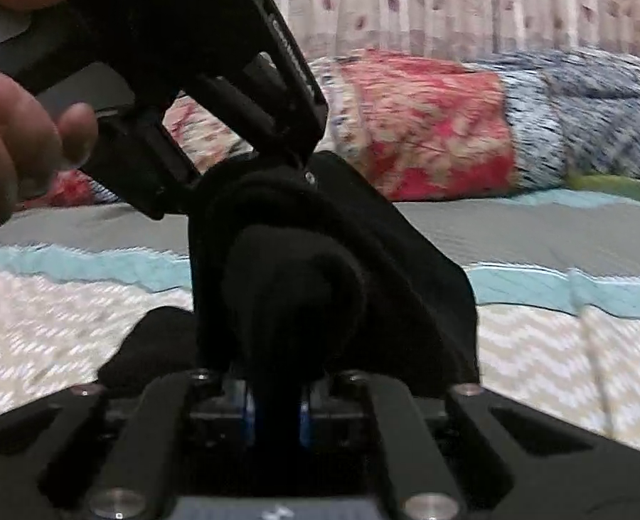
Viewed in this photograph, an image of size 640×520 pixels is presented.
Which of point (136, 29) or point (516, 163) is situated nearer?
point (136, 29)

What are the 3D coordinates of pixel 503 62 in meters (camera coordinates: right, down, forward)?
(0.371, -0.382, 0.961)

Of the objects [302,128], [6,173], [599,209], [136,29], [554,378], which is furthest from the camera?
[599,209]

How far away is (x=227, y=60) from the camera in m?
0.179

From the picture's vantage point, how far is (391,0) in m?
1.275

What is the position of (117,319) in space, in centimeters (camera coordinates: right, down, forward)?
(-18.8, 5.7, 47.3)

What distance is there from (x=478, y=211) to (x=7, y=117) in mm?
653

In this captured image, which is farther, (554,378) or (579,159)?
(579,159)

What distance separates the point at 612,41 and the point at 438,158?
3.010 ft

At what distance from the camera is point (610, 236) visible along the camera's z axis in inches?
22.92

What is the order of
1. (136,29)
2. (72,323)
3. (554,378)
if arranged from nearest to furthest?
1. (136,29)
2. (554,378)
3. (72,323)

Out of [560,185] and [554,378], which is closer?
[554,378]

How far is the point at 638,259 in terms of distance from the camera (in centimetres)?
52.1

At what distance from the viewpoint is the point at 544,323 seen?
0.421 m

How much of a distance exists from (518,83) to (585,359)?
54.4cm

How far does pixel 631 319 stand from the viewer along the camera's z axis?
0.416m

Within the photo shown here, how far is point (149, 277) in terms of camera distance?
562mm

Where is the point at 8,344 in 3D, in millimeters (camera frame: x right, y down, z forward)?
(-269, 78, 404)

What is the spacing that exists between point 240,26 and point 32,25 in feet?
0.233

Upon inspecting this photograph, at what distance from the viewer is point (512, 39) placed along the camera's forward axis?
4.172 feet

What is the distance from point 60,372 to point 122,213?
42.3 centimetres

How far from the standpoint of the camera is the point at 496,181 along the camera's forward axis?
741 mm

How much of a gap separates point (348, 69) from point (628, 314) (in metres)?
0.741
